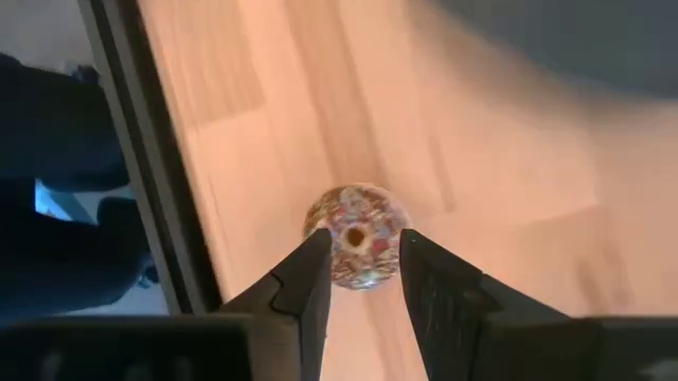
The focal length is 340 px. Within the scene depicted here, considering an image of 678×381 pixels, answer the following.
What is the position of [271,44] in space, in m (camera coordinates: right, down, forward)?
(-0.032, -0.069, 0.162)

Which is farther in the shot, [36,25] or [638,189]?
[36,25]

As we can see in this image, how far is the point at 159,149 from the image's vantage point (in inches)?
6.59

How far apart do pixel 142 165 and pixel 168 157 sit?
0.53 inches

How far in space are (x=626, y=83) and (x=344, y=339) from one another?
171 mm

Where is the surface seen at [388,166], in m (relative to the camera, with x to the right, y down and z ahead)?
(0.023, -0.011, 0.161)

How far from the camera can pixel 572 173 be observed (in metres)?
0.15

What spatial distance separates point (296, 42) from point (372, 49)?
0.118 feet

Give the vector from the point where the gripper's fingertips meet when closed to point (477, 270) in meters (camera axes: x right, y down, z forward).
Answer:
(0.021, -0.001, -0.032)

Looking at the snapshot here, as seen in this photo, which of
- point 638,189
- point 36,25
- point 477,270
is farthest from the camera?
point 36,25

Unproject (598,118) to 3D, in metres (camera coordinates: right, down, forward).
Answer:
(0.115, -0.032, 0.151)

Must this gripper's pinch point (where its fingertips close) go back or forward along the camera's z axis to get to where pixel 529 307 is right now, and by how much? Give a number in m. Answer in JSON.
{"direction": "back", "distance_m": 0.047}

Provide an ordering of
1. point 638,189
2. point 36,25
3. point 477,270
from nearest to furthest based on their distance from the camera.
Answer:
1. point 477,270
2. point 638,189
3. point 36,25

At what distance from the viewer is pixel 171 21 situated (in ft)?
0.55

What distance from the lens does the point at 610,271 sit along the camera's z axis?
156 millimetres

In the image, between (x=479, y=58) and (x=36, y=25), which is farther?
(x=36, y=25)

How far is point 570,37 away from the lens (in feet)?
0.47

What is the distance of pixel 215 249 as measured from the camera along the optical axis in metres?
0.17

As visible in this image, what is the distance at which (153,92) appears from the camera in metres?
0.17

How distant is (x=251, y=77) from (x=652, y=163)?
18.5cm

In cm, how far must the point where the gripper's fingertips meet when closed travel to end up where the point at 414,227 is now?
5.9

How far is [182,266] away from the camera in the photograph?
172 millimetres

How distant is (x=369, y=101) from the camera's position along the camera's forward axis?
16.0cm

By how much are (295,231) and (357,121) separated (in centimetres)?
6.1

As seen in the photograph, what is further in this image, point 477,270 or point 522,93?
point 522,93

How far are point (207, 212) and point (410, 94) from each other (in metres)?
0.11

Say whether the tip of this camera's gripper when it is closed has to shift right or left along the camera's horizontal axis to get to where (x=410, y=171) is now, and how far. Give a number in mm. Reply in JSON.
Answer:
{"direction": "right", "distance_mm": 23}
